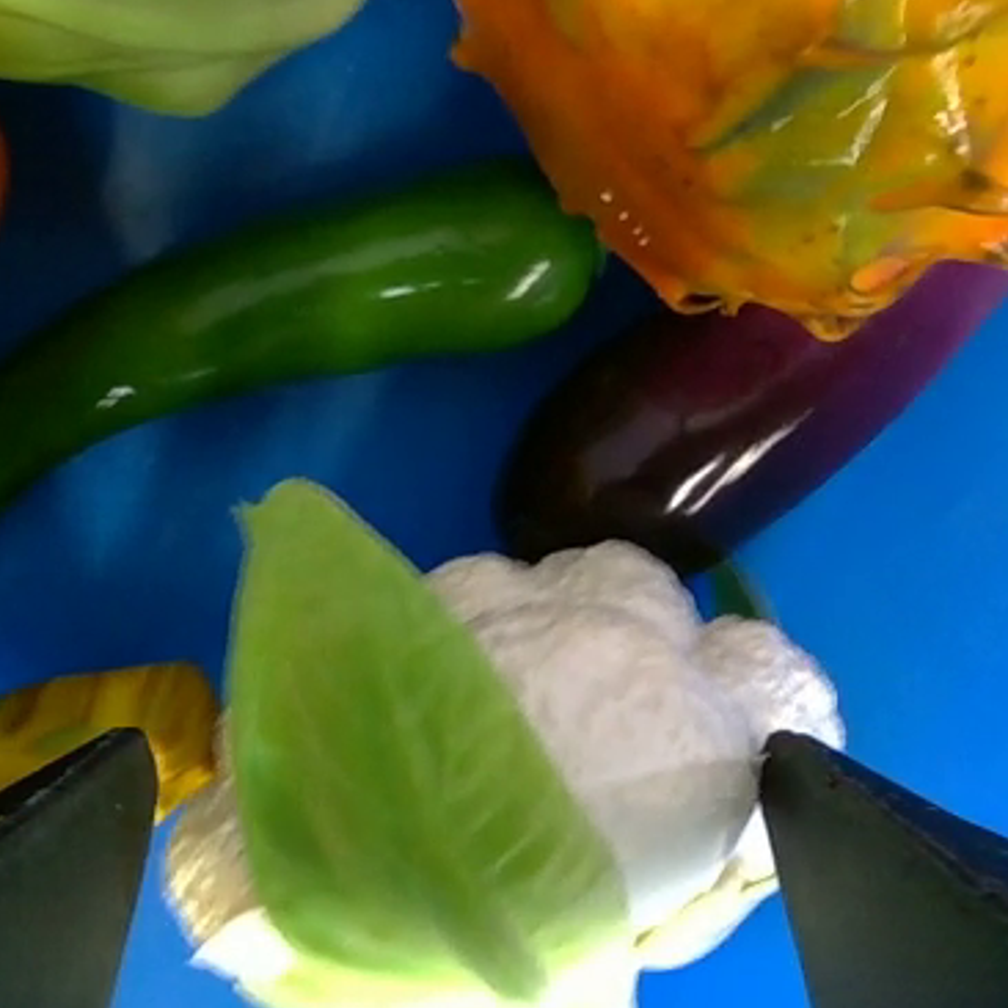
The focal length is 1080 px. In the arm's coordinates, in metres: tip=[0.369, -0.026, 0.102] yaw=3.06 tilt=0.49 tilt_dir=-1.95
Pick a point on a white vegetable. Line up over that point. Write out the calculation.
White vegetable: pixel (654, 706)
Spot straight below the gripper: (464, 766)
Gap right in the picture: about 0.023 m
Gap up in the picture: about 0.014 m
Picture right, in the arm's axes = (cos(yaw), sin(yaw)) = (cos(3.06), sin(3.06)) = (-0.997, 0.082)
Picture up, in the arm's axes = (-sin(yaw), cos(yaw)) = (-0.082, -0.997)
Move = gap right * picture right + gap up * picture up = 0.023 * (-0.997, 0.082) + 0.014 * (-0.082, -0.997) = (-0.024, -0.012) m
Target = tip + move = (0.369, -0.026) + (-0.024, -0.012) = (0.345, -0.038) m
Distance to move = sqrt((-0.024)^2 + (-0.012)^2) = 0.027 m
Lined up already (within 0.02 m)? 0.027 >= 0.02, so no
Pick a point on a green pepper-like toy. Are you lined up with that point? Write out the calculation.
Green pepper-like toy: pixel (464, 260)
Spot straight below the gripper: (464, 766)
Gap right in the picture: about 0.009 m
Gap up in the picture: about 0.062 m
Picture right, in the arm's axes = (cos(yaw), sin(yaw)) = (cos(3.06), sin(3.06)) = (-0.997, 0.082)
Picture up, in the arm's axes = (-sin(yaw), cos(yaw)) = (-0.082, -0.997)
Move = gap right * picture right + gap up * picture up = 0.009 * (-0.997, 0.082) + 0.062 * (-0.082, -0.997) = (-0.014, -0.061) m
Target = tip + move = (0.369, -0.026) + (-0.014, -0.061) = (0.355, -0.087) m
Distance to move = sqrt((-0.014)^2 + (-0.061)^2) = 0.063 m
Lined up (within 0.02 m)? 0.063 >= 0.02, so no
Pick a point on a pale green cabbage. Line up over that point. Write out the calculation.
Pale green cabbage: pixel (158, 31)
Spot straight below the gripper: (464, 766)
Gap right in the picture: about -0.035 m
Gap up in the picture: about 0.091 m
Picture right, in the arm's axes = (cos(yaw), sin(yaw)) = (cos(3.06), sin(3.06)) = (-0.997, 0.082)
Picture up, in the arm's axes = (-sin(yaw), cos(yaw)) = (-0.082, -0.997)
Move = gap right * picture right + gap up * picture up = -0.035 * (-0.997, 0.082) + 0.091 * (-0.082, -0.997) = (0.027, -0.094) m
Target = tip + move = (0.369, -0.026) + (0.027, -0.094) = (0.396, -0.120) m
Distance to move = sqrt(0.027^2 + (-0.094)^2) = 0.098 m
Lined up already (within 0.02 m)? 0.098 >= 0.02, so no
